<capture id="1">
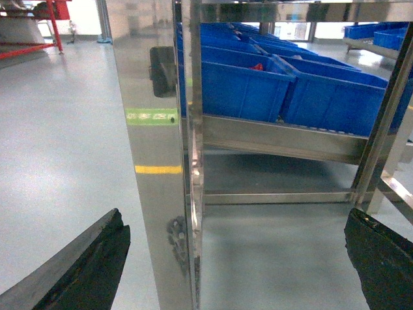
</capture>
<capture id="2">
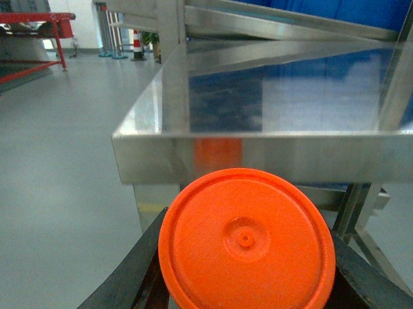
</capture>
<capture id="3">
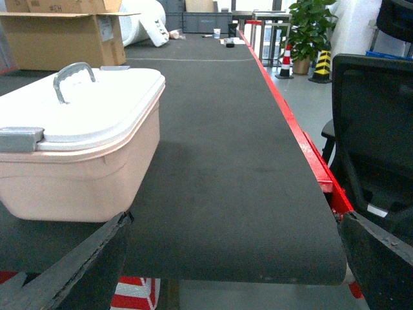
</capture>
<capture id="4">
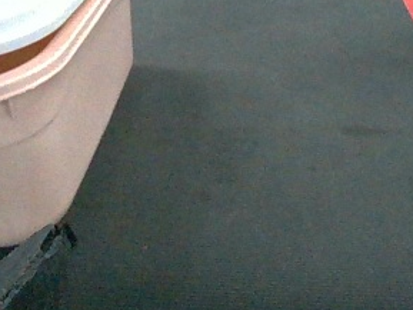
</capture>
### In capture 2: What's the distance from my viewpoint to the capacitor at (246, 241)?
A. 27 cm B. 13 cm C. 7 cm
C

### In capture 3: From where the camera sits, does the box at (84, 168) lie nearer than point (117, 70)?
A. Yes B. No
A

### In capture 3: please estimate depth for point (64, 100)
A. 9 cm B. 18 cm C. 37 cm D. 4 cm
C

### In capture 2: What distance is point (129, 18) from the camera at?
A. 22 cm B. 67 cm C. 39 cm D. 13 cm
B

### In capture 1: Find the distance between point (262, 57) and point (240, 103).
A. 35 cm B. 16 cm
A

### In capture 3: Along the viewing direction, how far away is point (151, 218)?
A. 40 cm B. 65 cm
A

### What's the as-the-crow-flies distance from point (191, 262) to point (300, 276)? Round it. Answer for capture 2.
3 cm

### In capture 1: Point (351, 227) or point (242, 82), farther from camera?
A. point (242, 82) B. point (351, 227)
A

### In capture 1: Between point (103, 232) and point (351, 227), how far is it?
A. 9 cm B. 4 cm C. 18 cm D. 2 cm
A

